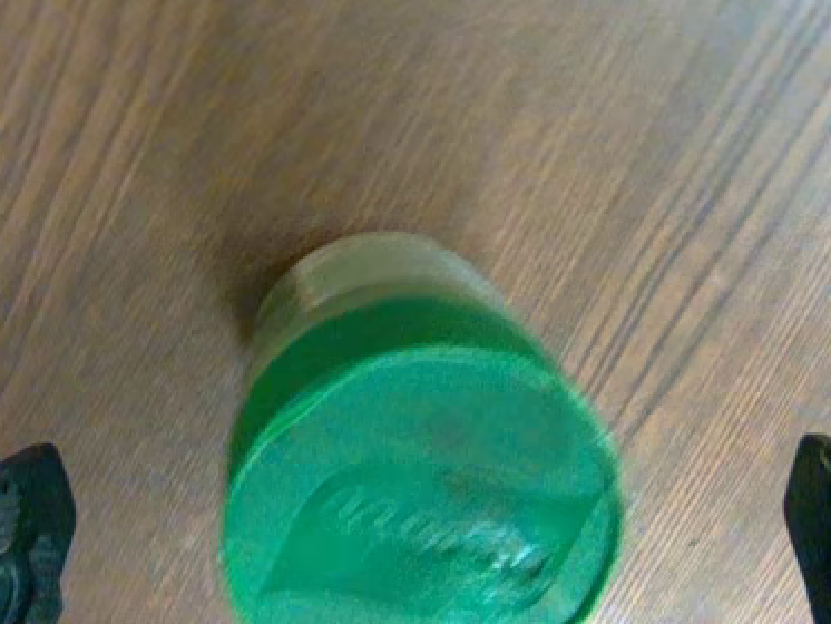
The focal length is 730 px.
Where is the round green-lidded jar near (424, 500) relative to my fingertips, in my own frame? Give it in centimeters. 0.0 to the left, then 1.5 down, then 1.1 forward
